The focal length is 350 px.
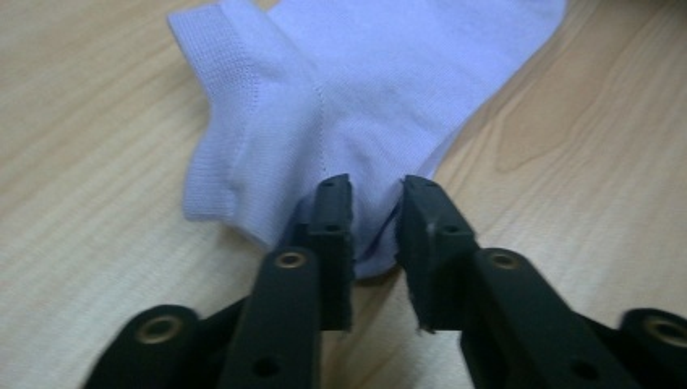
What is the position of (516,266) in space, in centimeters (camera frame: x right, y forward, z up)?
(3.4, 6.8, -1.4)

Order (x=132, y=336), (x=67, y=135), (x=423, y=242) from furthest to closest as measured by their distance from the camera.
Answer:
1. (x=67, y=135)
2. (x=423, y=242)
3. (x=132, y=336)

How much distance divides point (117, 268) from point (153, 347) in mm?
64

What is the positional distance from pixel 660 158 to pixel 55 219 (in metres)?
0.216

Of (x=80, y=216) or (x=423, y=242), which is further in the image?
(x=80, y=216)

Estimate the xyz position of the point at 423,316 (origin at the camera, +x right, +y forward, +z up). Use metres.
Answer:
(0.018, 0.078, -0.027)

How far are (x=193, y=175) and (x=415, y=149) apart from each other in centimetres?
6.4

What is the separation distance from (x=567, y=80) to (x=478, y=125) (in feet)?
0.168

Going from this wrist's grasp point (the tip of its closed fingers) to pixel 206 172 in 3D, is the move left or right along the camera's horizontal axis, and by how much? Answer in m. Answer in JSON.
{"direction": "left", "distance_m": 0.044}

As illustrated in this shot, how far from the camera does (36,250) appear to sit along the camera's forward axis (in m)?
0.105

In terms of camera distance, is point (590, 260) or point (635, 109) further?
point (635, 109)

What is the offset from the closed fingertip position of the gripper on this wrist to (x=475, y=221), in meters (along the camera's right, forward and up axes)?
(0.035, 0.006, -0.002)

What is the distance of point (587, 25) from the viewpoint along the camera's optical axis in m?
0.160

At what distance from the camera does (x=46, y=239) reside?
107 mm

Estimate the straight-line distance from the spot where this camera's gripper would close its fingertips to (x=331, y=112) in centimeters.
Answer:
3.6

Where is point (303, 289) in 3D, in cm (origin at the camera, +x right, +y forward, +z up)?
(-0.7, 6.4, -1.7)

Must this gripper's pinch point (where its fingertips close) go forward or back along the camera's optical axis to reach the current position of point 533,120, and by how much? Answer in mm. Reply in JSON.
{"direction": "forward", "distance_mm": 24}

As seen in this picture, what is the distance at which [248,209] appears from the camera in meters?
0.087

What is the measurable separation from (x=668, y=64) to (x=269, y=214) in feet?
0.611

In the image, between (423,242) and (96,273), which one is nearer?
(423,242)

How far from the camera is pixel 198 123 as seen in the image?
12.5 centimetres

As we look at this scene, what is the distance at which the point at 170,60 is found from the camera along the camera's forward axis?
0.134 m

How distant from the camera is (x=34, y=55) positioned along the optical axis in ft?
0.428

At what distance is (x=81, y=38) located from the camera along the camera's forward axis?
13.5 cm

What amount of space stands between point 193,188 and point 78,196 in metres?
0.055

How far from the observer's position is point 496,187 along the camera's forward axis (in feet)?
0.411

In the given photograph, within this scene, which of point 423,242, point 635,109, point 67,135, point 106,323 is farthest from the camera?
point 635,109
